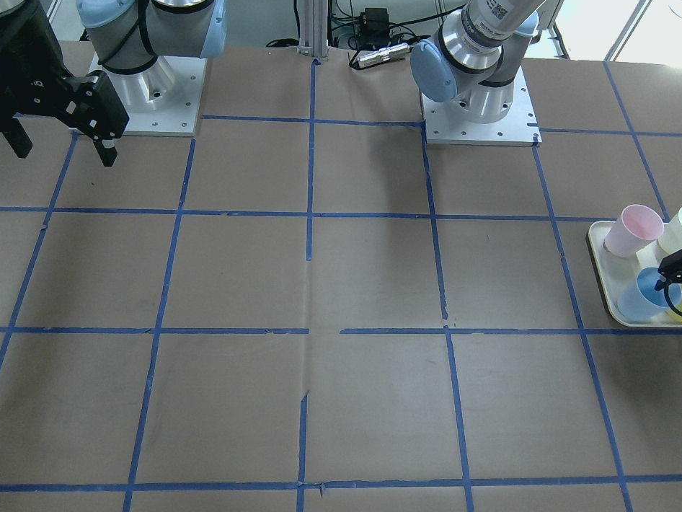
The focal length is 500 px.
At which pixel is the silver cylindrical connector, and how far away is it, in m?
(388, 52), 1.181 m
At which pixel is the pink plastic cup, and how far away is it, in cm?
(636, 225), 93.7 cm
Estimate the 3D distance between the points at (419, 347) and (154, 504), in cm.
46.0
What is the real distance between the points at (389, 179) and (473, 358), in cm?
39.8
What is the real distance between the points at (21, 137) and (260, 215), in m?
0.472
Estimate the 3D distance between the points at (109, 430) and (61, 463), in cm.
7.5
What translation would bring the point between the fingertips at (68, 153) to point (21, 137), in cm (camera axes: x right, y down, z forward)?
-4.2, -1.5, -1.0
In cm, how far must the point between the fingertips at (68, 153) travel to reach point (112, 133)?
8.7
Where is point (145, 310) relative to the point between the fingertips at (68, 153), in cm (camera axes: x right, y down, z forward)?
-4.7, 20.1, 32.3
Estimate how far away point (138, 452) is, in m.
0.745
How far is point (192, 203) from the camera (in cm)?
97.1
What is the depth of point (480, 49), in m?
0.840
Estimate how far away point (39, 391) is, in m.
0.782
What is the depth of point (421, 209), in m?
0.987
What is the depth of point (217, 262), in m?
0.909
